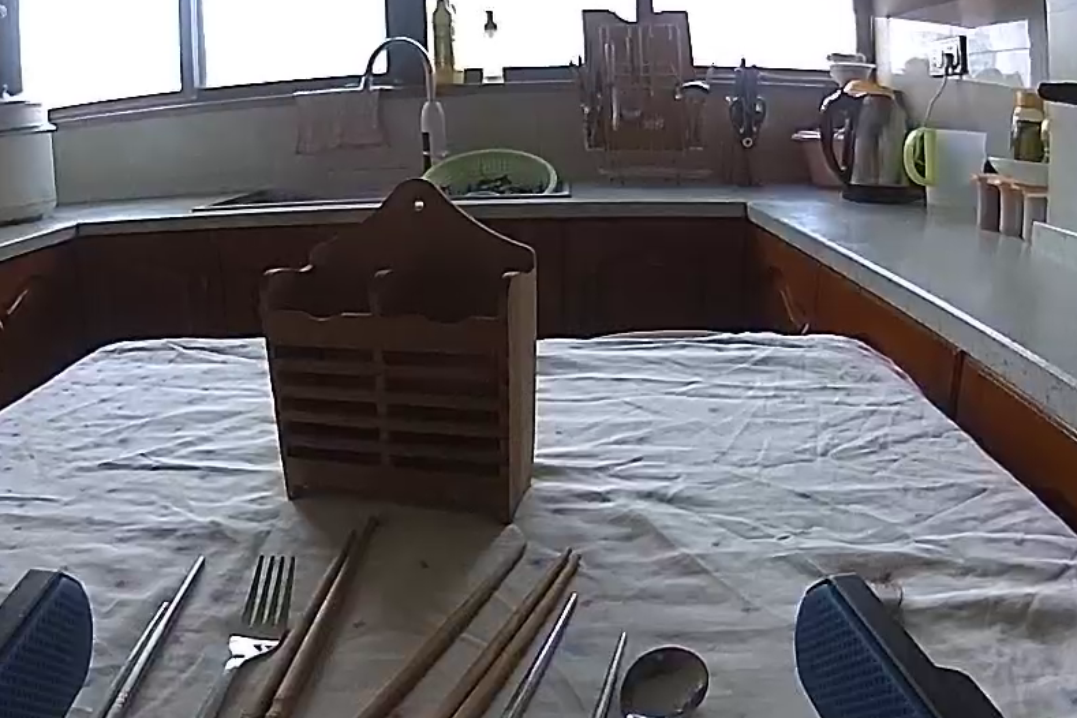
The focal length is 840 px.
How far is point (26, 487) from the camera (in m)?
0.510
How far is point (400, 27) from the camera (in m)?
2.247
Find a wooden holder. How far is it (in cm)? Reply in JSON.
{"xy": [404, 335], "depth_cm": 45.1}
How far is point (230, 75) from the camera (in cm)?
237.1
